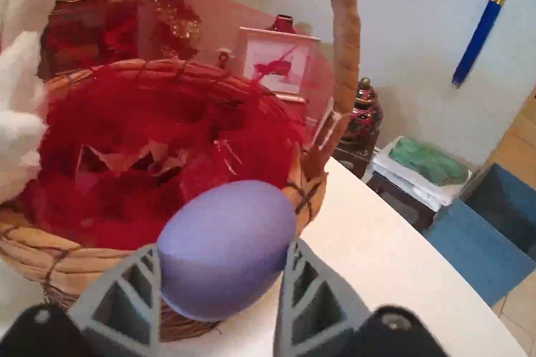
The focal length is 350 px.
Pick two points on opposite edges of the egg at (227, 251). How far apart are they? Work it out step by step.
Actual span: about 4.1 cm
Endpoints: (187, 203), (263, 293)
Apparent span = sqrt((263 - 187)^2 + (293 - 203)^2) = 118 px
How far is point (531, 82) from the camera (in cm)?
99.7
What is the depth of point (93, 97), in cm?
29.2
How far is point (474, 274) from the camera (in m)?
1.05
